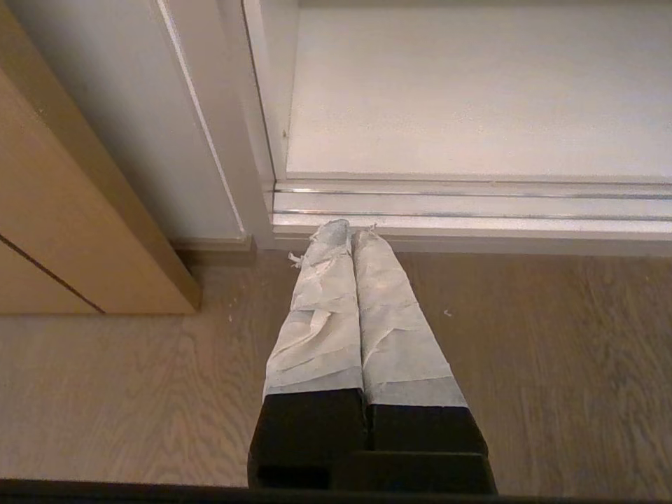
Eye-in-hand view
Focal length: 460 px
[request] Determine whether the point at x=276, y=64 is positioned farther from the camera than the point at x=22, y=117. Yes or no?
[reply] Yes
[request] From the camera's point of view, is the point at x=660, y=402 or the point at x=660, y=82 farther away? Answer in a sentence.
[reply] Ranking the point at x=660, y=82 and the point at x=660, y=402 by depth, the farther comes out as the point at x=660, y=82.
[request] How far is the point at x=144, y=408 from me, looking through this camera? Answer in a sentence.
[reply] From the viewpoint of this photo, the point at x=144, y=408 is 26.9in away.
[request] Give me the range from the camera to the point at x=622, y=350. Answer in a sentence.
[reply] The distance between the lens and the point at x=622, y=350 is 29.2in.
[request] please estimate depth for the point at x=465, y=211
Answer in a sentence.
[reply] Along the camera's viewing axis, the point at x=465, y=211 is 30.2in out.
